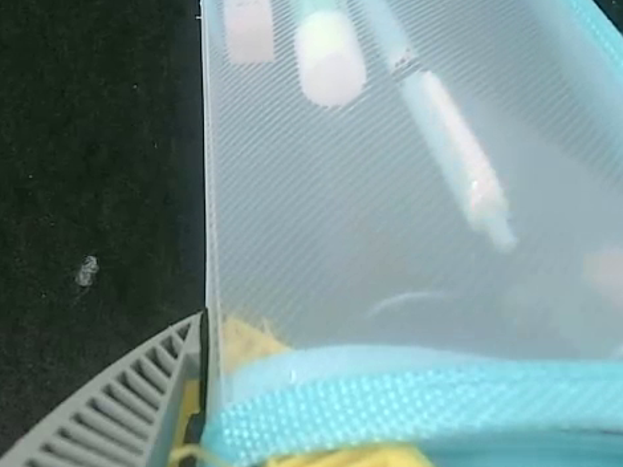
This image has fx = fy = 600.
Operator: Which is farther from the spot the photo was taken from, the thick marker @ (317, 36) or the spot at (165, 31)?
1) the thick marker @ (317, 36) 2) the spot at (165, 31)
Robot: 2
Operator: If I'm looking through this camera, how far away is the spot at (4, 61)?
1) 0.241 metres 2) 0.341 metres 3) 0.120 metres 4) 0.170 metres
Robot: 1
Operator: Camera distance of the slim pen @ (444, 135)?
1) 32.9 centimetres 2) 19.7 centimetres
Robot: 2
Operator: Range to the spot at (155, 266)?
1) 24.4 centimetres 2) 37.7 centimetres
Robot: 1
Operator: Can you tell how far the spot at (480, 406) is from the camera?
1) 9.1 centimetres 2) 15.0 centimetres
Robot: 1
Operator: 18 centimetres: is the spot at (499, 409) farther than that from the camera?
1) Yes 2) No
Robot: 2
